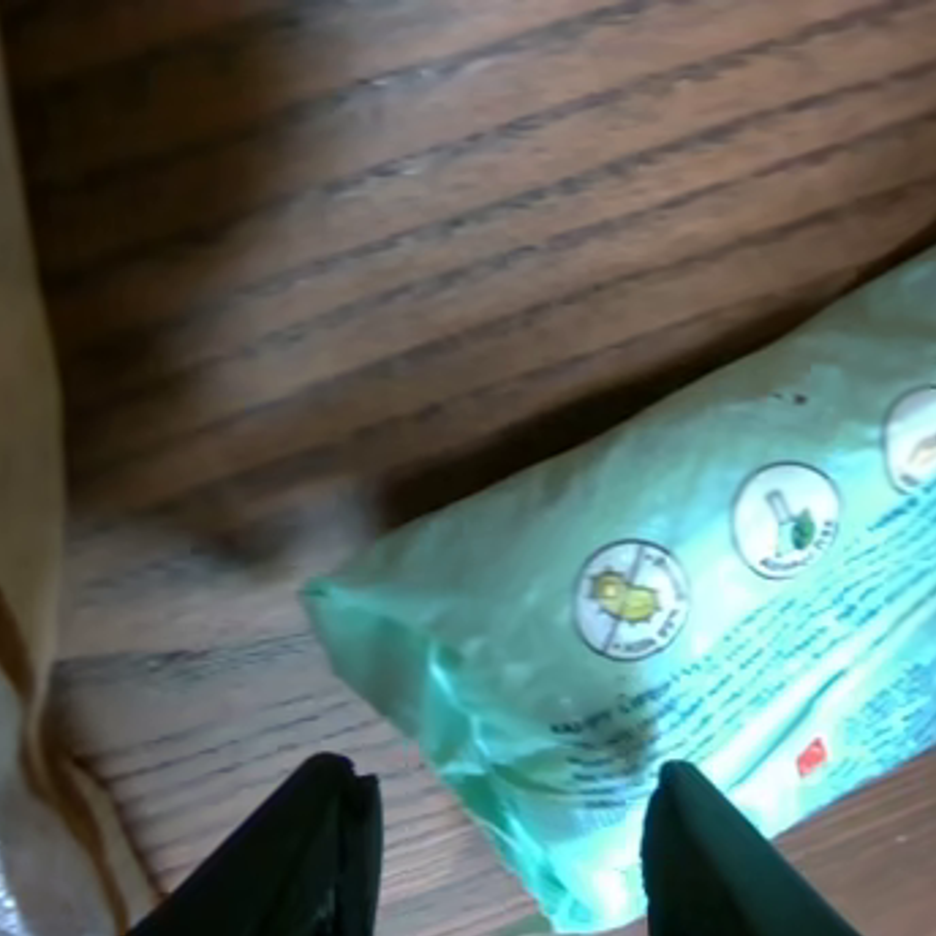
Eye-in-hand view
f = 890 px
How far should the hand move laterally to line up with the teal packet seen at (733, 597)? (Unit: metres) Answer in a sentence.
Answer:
The lateral shift required before the jaws line up with the teal packet seen at (733, 597) is 0.027 metres right.
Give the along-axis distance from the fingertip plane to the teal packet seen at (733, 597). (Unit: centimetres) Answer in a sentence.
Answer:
Depth-wise, along the approach, the teal packet seen at (733, 597) lies in front of the fingers by 1.3 centimetres.
